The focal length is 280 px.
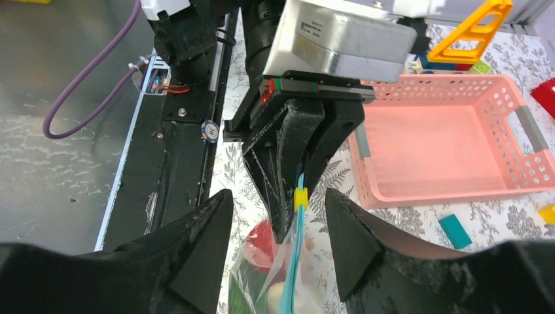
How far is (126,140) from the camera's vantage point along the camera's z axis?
0.46 meters

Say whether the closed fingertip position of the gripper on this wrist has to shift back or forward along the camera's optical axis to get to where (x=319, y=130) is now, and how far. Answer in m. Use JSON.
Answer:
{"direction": "forward", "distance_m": 0.032}

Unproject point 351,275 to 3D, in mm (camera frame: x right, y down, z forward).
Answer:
(24, 38, 94)

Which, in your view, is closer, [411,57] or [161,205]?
[161,205]

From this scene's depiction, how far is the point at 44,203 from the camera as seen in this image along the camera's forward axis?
409 millimetres

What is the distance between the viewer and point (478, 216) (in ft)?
1.52

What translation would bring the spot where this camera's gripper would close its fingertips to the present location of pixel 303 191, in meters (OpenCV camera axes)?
(0.017, 0.004, 0.049)

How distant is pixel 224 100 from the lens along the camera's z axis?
20.10 inches

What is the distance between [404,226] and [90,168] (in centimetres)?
49.9

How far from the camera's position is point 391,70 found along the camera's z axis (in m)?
0.12

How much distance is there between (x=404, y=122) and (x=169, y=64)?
0.42 metres

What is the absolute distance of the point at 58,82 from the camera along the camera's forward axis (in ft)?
1.62

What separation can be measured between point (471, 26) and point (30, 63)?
76.5 centimetres

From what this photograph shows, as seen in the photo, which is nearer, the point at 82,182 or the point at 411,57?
the point at 82,182

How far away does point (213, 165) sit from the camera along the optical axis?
459 millimetres

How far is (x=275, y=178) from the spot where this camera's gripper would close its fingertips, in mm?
66

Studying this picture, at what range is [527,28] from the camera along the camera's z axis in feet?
2.24

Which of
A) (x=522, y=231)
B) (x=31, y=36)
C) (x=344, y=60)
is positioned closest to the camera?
(x=344, y=60)

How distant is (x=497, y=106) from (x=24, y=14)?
2.984 feet

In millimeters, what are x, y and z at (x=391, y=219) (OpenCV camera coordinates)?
(177, 94, 449)

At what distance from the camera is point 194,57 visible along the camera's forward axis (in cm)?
45.0

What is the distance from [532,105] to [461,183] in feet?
0.88

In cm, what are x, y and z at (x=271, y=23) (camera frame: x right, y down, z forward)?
(-0.6, -9.9, 20.4)

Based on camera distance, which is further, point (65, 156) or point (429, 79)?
point (429, 79)

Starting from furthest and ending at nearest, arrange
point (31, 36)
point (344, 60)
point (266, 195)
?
point (31, 36)
point (266, 195)
point (344, 60)

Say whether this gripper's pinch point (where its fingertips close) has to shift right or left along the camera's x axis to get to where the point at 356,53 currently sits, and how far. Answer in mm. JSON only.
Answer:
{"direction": "right", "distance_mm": 32}

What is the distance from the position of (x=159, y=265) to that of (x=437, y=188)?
0.51 metres
